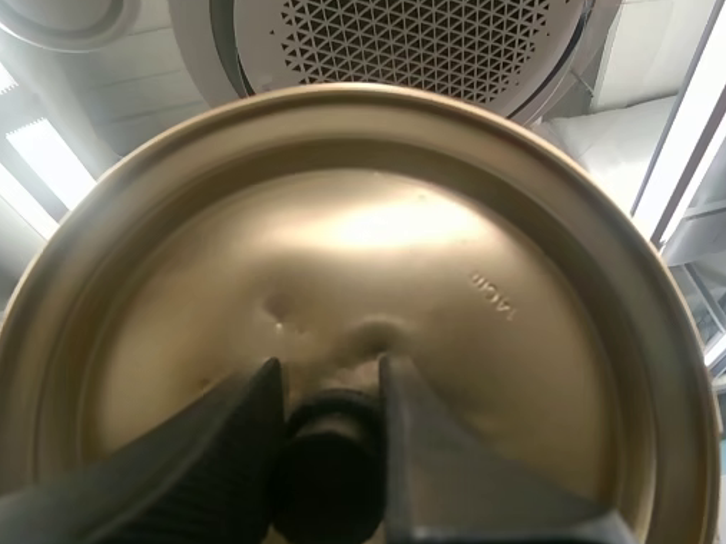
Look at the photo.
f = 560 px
From where this photo was taken, how far away is the spot at pixel (662, 20)? Measure in feet.
Around 4.9 ft.
From where this photo was taken, how far away is the spot at pixel (645, 7)? Measure in feet.
Around 4.7 ft.
From where this photo was taken, how far away is the spot at pixel (692, 185)? Measure in feet.
Around 4.8 ft.
From where this photo was taken, how far away is the spot at pixel (530, 46)? Measure in feet.
Around 3.4 ft.
From where this photo was taken, how far away is the spot at pixel (630, 155)? Measure in feet.
Around 5.5 ft.
From where this photo was taken, how far away is the spot at pixel (216, 12)? Measure in feet.
Around 2.8 ft.
Estimate the distance from the camera to the spot at pixel (19, 35). Measure in feet.
Around 3.3 ft.
Determine the distance from the spot at pixel (530, 46) to the spot at pixel (630, 155). Measure in feet.
Around 2.8 ft.
